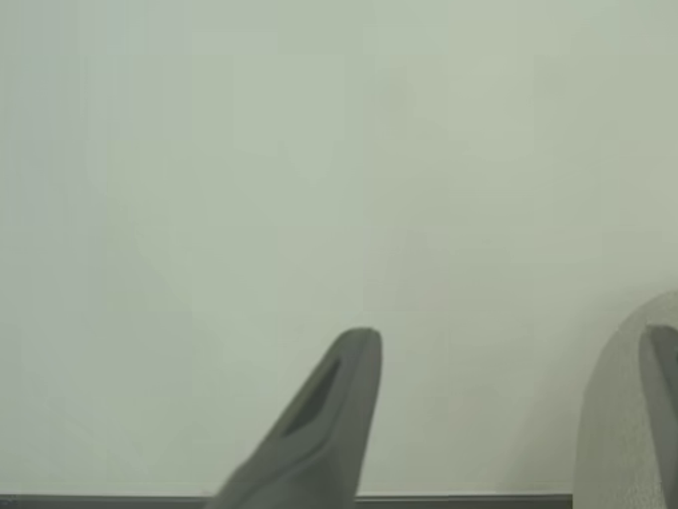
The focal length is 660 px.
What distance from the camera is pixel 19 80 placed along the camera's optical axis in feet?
1.917

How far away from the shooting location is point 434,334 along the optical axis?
1.886 feet

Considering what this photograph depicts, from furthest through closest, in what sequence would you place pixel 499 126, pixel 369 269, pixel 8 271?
pixel 8 271, pixel 369 269, pixel 499 126

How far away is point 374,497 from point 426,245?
0.980ft

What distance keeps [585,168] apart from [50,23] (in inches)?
15.69

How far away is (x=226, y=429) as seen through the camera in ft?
2.261

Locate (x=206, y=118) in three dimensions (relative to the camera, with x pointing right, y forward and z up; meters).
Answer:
(-0.093, 0.551, 0.100)

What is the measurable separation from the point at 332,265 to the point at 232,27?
18.8 cm

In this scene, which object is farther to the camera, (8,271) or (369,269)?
(8,271)

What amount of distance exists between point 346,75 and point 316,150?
6.2 centimetres

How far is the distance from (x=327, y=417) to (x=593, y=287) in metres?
0.468

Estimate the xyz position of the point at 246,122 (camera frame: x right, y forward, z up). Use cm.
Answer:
(-6.4, 54.3, 9.8)

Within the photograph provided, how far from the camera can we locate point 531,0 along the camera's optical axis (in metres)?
0.441

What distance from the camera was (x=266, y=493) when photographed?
0.081 m

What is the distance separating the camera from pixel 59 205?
623mm

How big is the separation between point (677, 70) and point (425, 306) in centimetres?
27.4

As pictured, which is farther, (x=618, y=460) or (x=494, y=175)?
(x=494, y=175)

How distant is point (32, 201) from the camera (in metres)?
0.628

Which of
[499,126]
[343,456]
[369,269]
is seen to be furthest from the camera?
[369,269]

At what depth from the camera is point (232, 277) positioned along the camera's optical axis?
0.607 m

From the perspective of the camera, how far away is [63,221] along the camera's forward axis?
2.065 ft

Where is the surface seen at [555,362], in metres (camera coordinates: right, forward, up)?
(0.187, 0.552, -0.093)

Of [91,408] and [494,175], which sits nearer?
[494,175]
